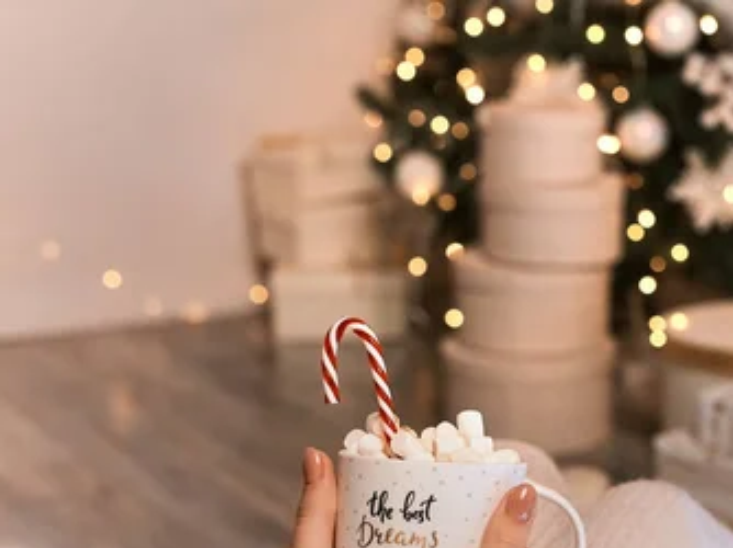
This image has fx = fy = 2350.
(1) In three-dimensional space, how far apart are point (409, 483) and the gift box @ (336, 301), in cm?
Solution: 240
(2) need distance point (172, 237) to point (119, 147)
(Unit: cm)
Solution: 20
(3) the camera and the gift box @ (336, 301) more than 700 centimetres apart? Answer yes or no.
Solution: no
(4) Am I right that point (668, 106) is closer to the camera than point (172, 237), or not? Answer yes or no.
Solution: yes
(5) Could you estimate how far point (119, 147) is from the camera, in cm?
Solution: 425
